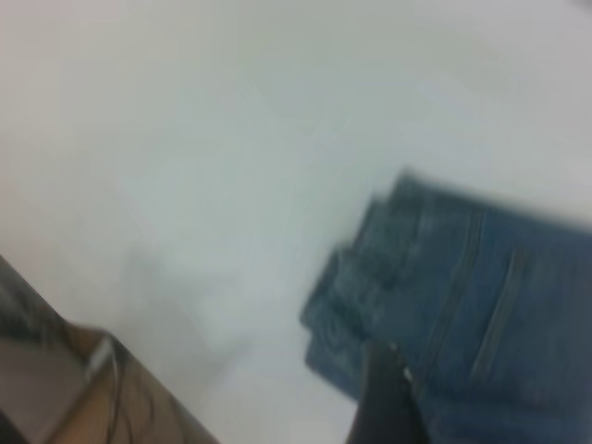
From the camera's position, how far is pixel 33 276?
26.03 inches

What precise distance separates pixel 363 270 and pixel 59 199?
1.235 feet

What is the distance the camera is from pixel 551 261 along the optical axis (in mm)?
541

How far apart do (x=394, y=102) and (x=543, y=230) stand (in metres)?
0.207

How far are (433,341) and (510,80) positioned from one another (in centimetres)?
29.0

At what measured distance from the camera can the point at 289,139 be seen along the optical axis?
0.641m

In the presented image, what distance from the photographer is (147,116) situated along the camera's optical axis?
0.688 m

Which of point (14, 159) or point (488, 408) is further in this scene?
point (14, 159)

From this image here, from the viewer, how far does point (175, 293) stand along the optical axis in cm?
62.0

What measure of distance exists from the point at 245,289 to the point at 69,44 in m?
0.408

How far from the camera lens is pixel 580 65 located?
59.4 cm

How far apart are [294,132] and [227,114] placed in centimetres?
8.7

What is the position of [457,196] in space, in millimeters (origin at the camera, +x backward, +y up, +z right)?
(-583, 31, 172)

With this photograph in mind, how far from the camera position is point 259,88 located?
0.664m

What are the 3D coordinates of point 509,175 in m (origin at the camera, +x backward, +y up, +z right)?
(-0.579, 0.053, 0.223)

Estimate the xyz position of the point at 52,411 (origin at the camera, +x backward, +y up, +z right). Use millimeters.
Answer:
(-611, -198, -257)

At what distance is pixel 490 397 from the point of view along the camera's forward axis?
520 millimetres

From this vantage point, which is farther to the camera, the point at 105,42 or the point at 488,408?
the point at 105,42

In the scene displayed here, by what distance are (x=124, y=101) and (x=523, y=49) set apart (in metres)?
0.465

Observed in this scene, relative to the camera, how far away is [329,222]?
0.606m

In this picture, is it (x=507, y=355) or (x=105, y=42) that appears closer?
(x=507, y=355)
